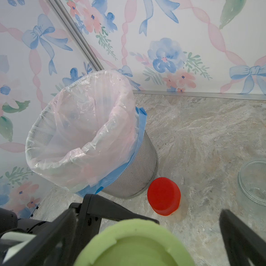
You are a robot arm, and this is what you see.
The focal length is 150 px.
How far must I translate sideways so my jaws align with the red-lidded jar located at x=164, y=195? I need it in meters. 0.030 right
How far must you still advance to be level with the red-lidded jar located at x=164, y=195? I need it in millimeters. 168
